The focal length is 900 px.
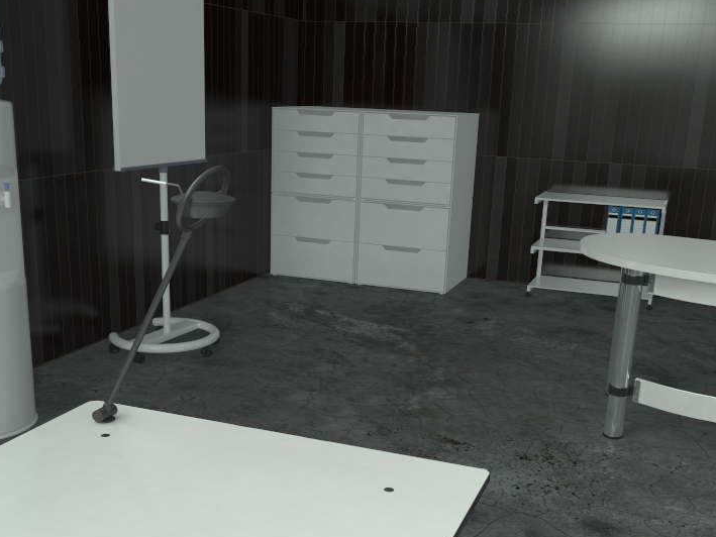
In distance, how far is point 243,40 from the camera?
5746 mm

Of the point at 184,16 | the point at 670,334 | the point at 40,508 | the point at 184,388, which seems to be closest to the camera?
the point at 40,508

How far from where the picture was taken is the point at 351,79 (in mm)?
6507

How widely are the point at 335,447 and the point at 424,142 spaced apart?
4.22 m

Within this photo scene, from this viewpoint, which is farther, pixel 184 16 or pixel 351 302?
pixel 351 302

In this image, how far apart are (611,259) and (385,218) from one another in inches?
107

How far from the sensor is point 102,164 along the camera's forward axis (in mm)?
4505

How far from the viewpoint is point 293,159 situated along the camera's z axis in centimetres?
614

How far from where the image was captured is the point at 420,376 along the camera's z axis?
4260 mm

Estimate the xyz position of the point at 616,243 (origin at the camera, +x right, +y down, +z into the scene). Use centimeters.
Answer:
(107, -10, 369)

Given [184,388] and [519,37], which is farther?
[519,37]

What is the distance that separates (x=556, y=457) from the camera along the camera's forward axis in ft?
11.0

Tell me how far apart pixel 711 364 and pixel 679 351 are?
0.24m

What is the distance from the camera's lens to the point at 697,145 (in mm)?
5765

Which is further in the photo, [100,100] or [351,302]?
[351,302]

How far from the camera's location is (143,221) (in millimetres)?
4899

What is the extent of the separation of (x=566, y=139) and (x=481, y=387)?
2.52 m

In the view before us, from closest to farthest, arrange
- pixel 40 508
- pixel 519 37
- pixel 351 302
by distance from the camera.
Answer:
1. pixel 40 508
2. pixel 351 302
3. pixel 519 37

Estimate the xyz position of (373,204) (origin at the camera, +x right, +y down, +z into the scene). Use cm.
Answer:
(10, -43, 599)

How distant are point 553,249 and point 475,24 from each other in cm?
164

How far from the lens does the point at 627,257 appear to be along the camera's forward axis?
3385 millimetres

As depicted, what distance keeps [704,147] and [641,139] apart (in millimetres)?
389

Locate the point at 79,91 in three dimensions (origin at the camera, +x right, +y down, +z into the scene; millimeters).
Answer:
(-1322, -839, 4289)
